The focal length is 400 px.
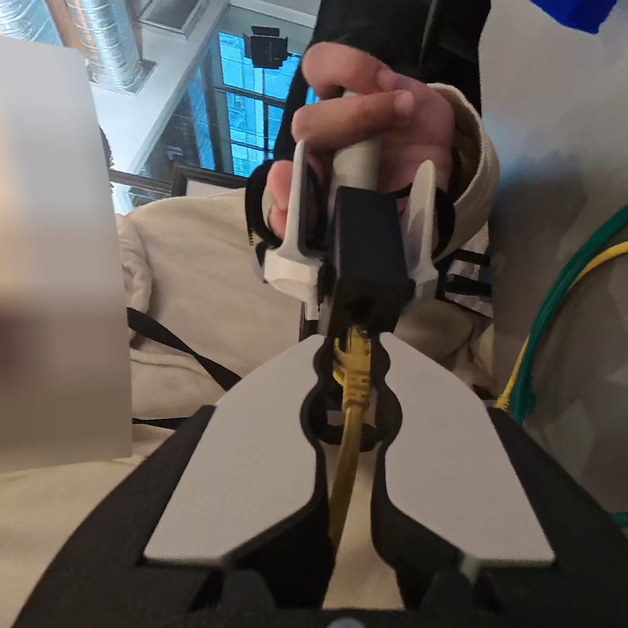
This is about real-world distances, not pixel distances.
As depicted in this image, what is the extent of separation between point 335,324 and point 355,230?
3.3 centimetres

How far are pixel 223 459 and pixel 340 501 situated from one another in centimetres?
4.6

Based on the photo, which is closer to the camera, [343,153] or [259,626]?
[259,626]

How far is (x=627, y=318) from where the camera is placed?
0.645ft

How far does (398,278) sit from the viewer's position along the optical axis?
0.423ft

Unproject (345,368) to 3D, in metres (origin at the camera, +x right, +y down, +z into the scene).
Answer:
(0.011, 0.019, 0.132)

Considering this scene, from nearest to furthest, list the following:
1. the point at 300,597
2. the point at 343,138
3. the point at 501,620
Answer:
the point at 501,620
the point at 300,597
the point at 343,138

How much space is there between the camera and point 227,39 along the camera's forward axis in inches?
192.80

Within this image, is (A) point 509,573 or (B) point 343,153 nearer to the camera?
(A) point 509,573

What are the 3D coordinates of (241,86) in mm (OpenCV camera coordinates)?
(-772, -2510, 5031)

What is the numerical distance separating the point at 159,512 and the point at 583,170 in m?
0.328

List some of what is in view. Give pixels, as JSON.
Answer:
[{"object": "yellow cord", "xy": [353, 387]}]

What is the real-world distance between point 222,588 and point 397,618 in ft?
0.093

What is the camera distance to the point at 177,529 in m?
0.064

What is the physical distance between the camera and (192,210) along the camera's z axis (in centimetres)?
47.7

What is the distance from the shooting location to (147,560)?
2.37 inches

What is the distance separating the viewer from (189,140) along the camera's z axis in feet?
15.012

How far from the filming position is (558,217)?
0.955 ft
